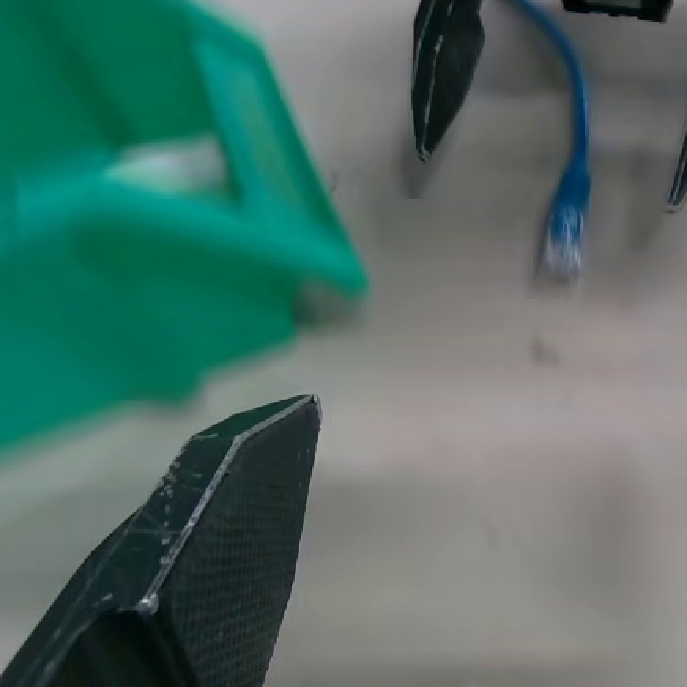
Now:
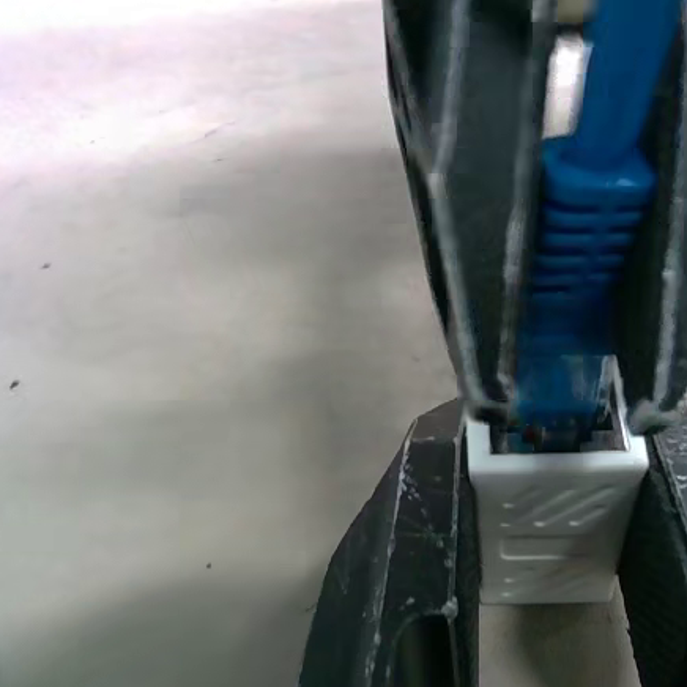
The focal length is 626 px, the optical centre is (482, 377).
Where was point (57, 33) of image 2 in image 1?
out of view
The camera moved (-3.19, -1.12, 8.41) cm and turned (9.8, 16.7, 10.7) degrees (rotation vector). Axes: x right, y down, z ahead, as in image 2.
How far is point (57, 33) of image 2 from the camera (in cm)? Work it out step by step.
In image 1: out of view, so can't triangulate
Depth: about 21.5 cm
